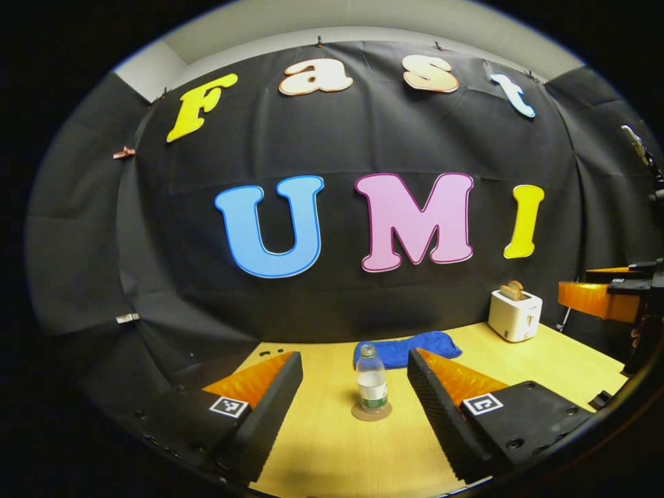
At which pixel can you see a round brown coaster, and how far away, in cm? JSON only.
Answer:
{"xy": [371, 412], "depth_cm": 35.2}

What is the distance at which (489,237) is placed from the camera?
573mm

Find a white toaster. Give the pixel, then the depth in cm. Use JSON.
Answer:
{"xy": [514, 315], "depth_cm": 47.9}

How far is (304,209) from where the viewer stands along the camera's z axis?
57.4 cm

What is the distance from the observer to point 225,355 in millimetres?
655

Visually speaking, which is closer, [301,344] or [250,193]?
[250,193]

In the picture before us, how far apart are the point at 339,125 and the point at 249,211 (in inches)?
14.85

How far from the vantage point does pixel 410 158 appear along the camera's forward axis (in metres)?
0.545

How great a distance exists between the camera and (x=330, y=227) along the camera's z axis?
0.587 m

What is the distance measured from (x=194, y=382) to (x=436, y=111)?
132.4 cm

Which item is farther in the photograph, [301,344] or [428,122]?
[301,344]

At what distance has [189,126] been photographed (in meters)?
0.562

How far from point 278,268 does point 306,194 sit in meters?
0.241

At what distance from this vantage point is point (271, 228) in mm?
589

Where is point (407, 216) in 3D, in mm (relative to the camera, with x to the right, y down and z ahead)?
(201, -101, 560)

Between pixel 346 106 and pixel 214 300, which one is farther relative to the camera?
pixel 214 300

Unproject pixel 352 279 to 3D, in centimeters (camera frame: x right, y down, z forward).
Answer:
(5.7, 9.9, 61.5)

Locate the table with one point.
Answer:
[339, 449]

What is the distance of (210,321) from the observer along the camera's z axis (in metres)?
0.652

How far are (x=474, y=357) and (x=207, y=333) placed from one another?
877mm

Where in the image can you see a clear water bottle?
[371,380]

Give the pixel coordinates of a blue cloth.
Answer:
(405, 349)
